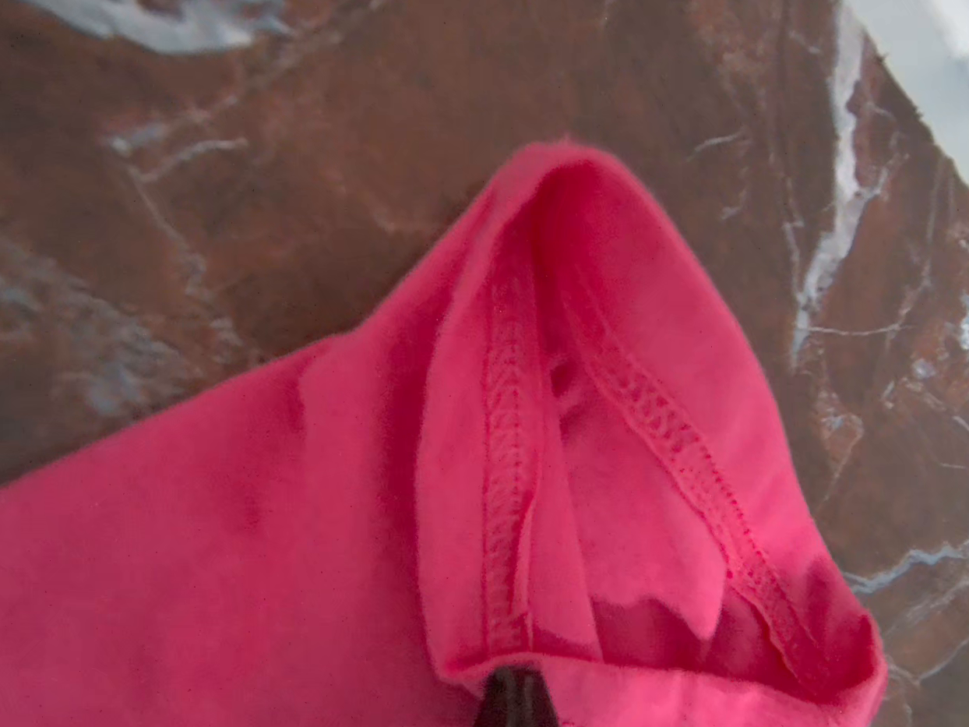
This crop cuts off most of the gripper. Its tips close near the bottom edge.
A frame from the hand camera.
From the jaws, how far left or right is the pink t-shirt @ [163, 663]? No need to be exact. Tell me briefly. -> I'd say 5 centimetres left.
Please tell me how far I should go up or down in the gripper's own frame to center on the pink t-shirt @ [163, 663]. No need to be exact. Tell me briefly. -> Just 2 centimetres up.
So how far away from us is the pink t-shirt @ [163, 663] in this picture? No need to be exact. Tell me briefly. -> It's 8 centimetres away.
